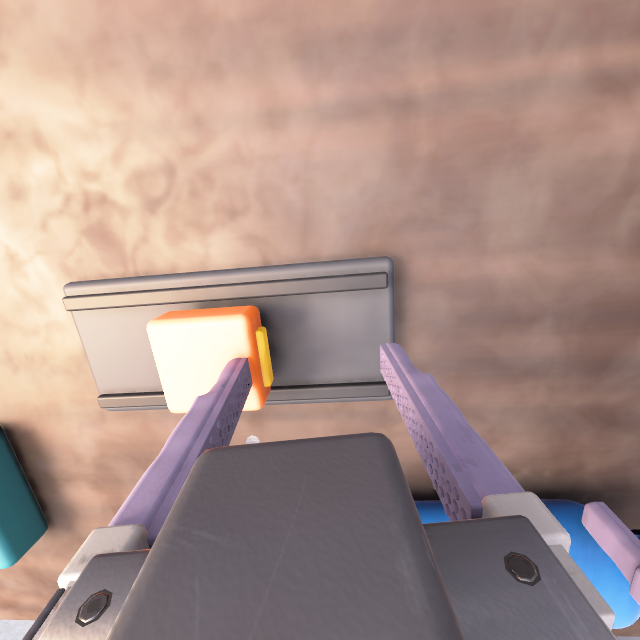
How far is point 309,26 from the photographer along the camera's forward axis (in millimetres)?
158

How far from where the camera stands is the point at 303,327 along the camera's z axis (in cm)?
19.6

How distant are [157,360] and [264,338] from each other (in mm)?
61

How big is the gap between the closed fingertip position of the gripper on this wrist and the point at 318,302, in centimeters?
4.3

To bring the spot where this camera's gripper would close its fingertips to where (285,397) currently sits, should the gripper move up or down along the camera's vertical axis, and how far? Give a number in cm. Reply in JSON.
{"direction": "down", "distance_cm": 2.9}

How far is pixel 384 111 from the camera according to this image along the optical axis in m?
0.167

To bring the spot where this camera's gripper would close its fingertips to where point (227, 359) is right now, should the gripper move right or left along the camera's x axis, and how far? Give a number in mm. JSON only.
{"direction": "left", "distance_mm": 49}

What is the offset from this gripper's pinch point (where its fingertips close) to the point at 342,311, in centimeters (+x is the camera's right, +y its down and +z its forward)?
(1.7, -3.0, 2.4)

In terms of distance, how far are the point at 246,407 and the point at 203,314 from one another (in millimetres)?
59

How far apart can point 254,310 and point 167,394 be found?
0.071 meters

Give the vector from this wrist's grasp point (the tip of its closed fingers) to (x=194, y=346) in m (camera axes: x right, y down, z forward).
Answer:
(-0.066, -0.010, -0.001)

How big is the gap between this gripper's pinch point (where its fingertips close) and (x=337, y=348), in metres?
0.036

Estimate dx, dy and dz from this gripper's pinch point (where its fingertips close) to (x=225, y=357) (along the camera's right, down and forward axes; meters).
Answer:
(-0.050, -0.004, -0.001)

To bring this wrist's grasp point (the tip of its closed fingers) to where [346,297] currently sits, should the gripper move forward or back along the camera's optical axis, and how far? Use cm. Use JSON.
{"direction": "forward", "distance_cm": 2.1}

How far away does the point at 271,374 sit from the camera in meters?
0.182

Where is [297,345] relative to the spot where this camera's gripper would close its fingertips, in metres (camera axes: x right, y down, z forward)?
(-0.012, -0.008, 0.033)

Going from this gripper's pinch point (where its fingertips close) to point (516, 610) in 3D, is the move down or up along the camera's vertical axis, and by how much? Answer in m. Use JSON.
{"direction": "down", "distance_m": 0.016}

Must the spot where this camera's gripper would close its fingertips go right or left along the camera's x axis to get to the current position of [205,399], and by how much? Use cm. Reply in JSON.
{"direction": "left", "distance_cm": 4.5}

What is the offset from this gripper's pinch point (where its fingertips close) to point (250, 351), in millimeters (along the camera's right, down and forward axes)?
(-35, -7, -2)

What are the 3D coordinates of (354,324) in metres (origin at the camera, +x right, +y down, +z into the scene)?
(0.022, 0.003, 0.193)
